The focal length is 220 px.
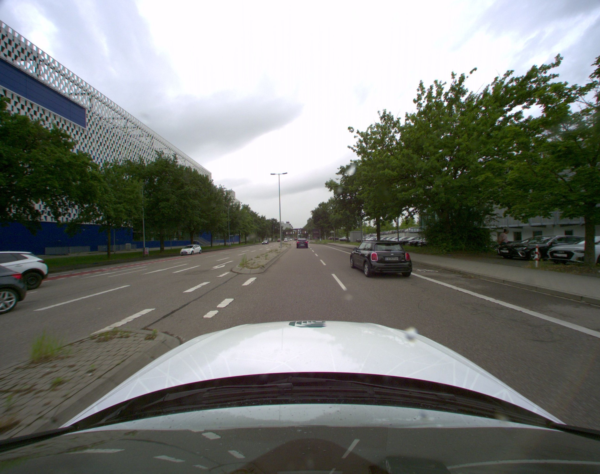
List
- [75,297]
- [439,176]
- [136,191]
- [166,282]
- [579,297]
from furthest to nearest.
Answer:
[136,191]
[439,176]
[166,282]
[75,297]
[579,297]

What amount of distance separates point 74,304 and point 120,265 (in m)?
16.5

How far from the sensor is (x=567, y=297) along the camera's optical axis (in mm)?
5611

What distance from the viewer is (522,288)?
6531 mm

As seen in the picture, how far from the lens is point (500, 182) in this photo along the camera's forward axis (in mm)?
9790

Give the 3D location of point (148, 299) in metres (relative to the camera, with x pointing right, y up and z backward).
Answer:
(-4.24, -1.71, -6.13)

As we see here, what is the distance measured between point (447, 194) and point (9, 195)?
31.0 metres

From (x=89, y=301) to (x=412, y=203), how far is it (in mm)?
20136

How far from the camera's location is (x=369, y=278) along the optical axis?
27.9 feet

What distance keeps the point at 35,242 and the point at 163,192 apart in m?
17.7

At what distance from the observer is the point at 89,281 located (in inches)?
416

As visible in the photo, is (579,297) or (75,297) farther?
(75,297)

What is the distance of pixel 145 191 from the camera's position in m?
33.8

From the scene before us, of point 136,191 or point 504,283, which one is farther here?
point 136,191

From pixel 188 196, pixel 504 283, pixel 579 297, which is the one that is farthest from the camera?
pixel 188 196

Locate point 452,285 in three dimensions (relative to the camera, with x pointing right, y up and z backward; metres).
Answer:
(4.67, -1.55, -7.07)

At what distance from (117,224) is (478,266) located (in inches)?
1432

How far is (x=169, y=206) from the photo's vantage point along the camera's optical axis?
33.0 metres

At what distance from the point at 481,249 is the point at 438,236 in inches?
112

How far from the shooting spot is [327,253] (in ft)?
72.5

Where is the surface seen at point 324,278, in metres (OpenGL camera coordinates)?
(0.77, -1.59, -8.53)

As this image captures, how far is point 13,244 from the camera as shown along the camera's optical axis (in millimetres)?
28476

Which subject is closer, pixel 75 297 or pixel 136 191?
pixel 75 297
